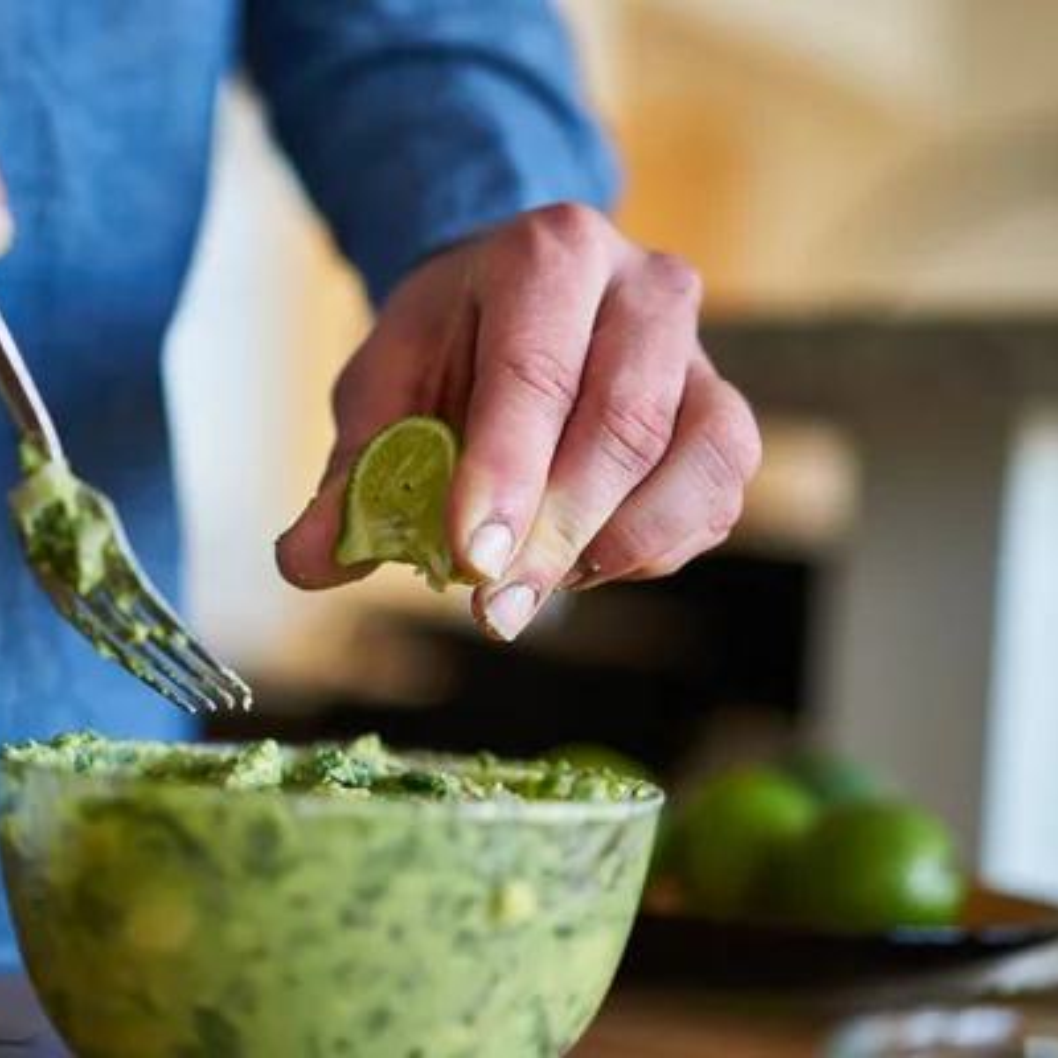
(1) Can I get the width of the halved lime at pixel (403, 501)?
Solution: 2.7 cm
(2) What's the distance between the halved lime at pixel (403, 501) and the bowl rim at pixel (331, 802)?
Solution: 13.1 cm
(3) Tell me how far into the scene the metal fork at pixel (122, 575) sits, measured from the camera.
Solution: 74.8 cm
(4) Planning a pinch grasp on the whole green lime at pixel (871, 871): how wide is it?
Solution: 5.6 cm
